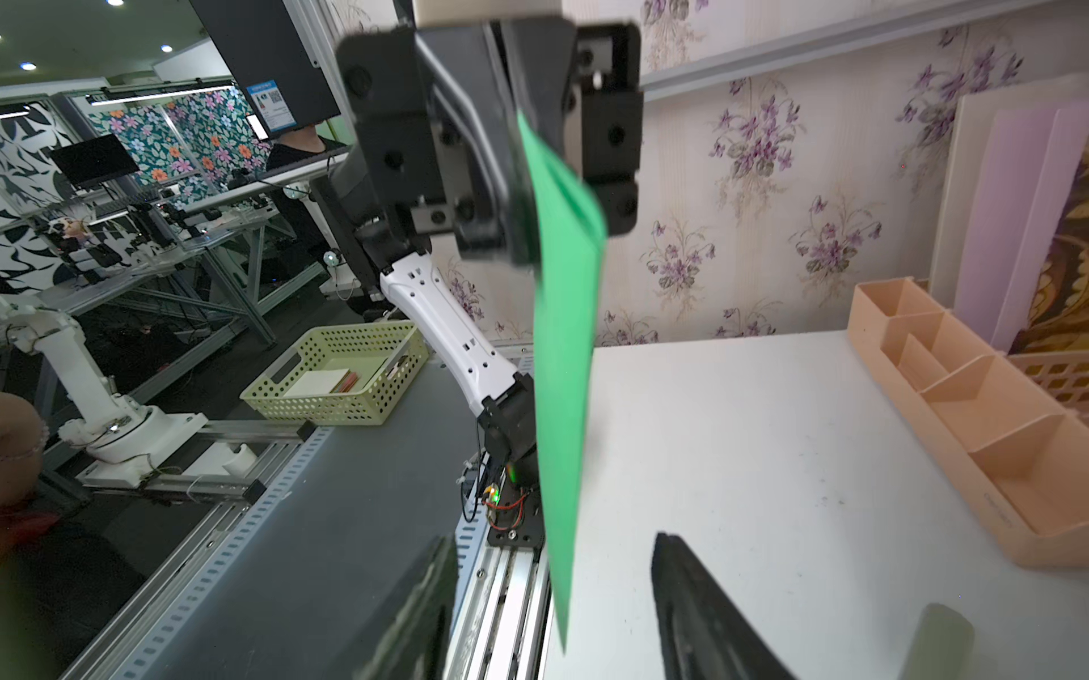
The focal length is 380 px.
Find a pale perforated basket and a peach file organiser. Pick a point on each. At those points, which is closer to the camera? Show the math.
Pale perforated basket: pixel (330, 343), depth ≈ 87.4 cm
Peach file organiser: pixel (947, 402), depth ≈ 44.5 cm
Depths: 44.5 < 87.4
Closer to the camera: peach file organiser
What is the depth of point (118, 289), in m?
2.324
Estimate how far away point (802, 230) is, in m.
0.601
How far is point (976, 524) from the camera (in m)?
0.372
